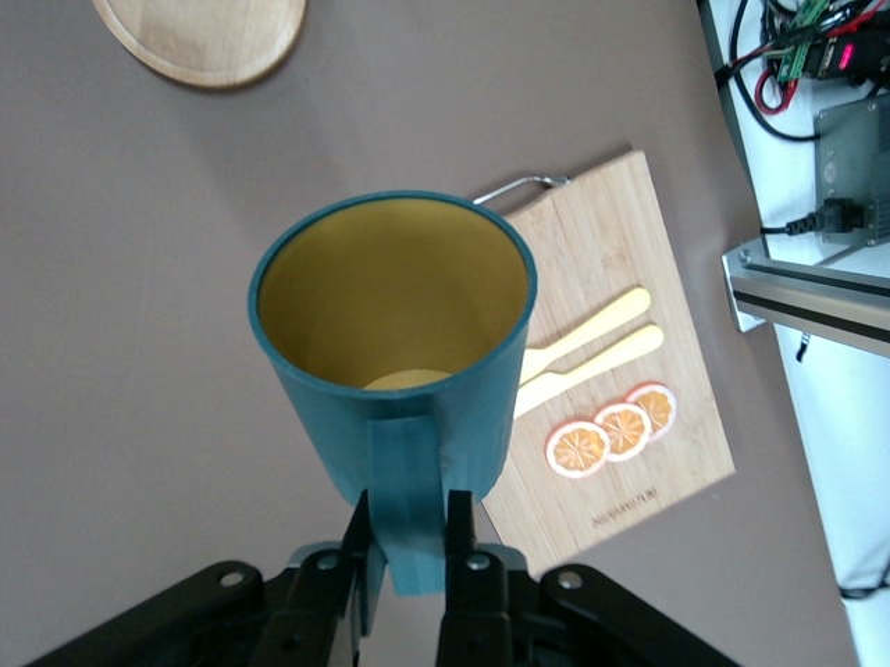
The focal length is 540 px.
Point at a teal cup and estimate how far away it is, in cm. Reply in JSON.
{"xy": [391, 302], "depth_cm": 20.4}
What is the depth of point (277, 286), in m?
0.166
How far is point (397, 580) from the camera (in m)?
0.150
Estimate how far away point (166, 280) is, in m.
0.404
